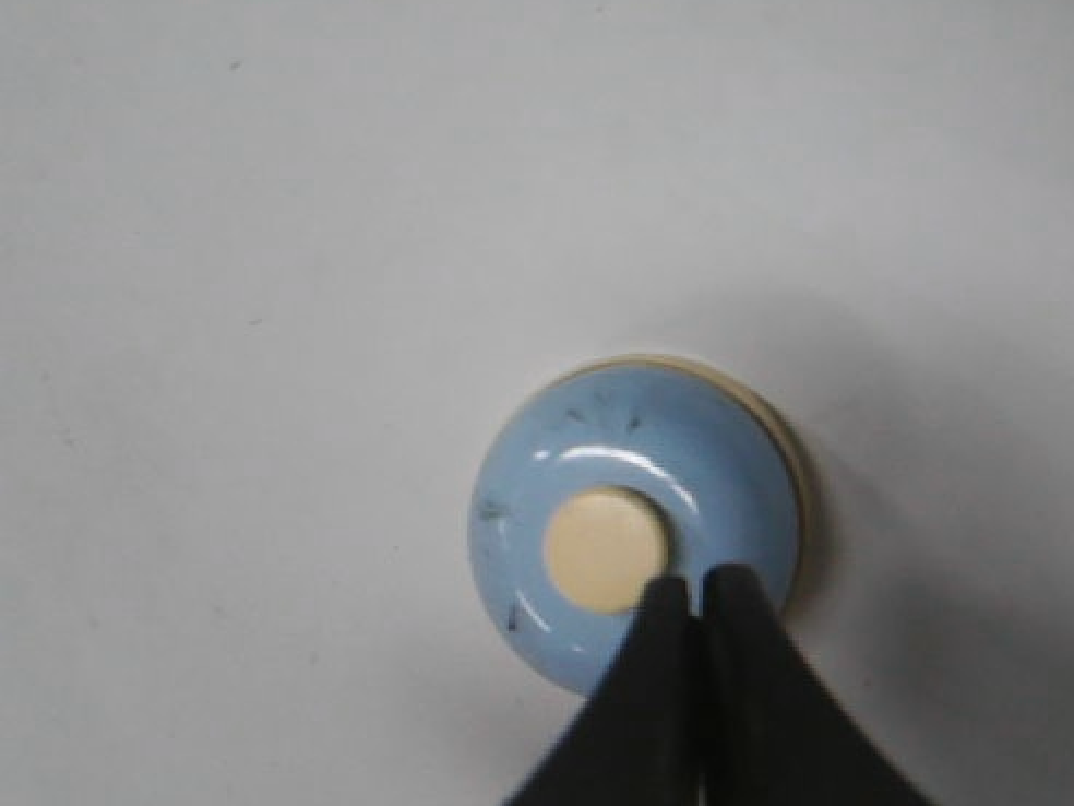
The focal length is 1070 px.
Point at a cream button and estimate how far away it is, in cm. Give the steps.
Location: (603, 540)
Endpoints: (561, 592), (651, 502)
Size in pixels = sqrt((651 - 561)^2 + (592 - 502)^2) = 127 px
Actual size: about 2.1 cm
Distance = focal length * actual size / size in pixels = 1070 * 2.1 / 127 = 17.7 cm
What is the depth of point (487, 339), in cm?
21.5
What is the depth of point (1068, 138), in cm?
20.5
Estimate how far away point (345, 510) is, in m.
0.217
